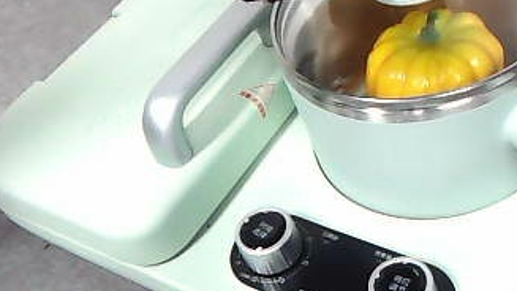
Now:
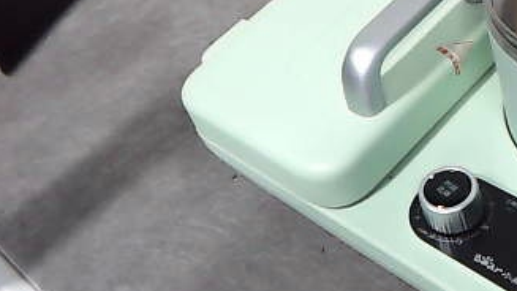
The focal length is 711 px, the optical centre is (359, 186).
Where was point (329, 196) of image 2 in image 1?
[145, 254]
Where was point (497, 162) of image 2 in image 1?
[309, 197]
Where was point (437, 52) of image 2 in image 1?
[240, 97]
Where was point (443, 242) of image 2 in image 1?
[266, 283]
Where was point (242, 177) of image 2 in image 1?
[53, 246]
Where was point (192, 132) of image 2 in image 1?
out of view
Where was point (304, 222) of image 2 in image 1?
[127, 283]
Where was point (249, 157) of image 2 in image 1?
[55, 224]
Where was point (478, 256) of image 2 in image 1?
out of view
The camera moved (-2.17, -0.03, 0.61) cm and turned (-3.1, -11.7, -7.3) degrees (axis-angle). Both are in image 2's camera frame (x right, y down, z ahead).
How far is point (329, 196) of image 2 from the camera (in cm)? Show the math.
Match in image 1: (145, 254)
Lens distortion: small
With the camera's turn undone = (145, 254) rotated by (3.1, 11.7, 7.3) degrees = (292, 196)
Disparity in x = 292 − 329 = -37 px
Pixels from centre = 292 − 359 = -67 px
Depth = (focal length × move right − pixels from centre × move ahead) ÷ disparity = (711 × (-2.17) − (-67) × 0.61) ÷ (-37) = (-1542.87 − (-40.87)) ÷ (-37) = -1502 ÷ (-37) = 40.6 cm
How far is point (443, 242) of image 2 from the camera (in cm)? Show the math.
Match in image 1: (266, 283)
Lens distortion: small
With the camera's turn undone = (266, 283) rotated by (3.1, 11.7, 7.3) degrees = (403, 240)
Disparity in x = 403 − 443 = -40 px
Pixels from centre = 403 − 359 = 44 px
Depth = (focal length × move right − pixels from centre × move ahead) ÷ disparity = (711 × (-2.17) − 44 × 0.61) ÷ (-40) = (-1542.87 − 26.84) ÷ (-40) = -1569.71 ÷ (-40) = 39.2 cm
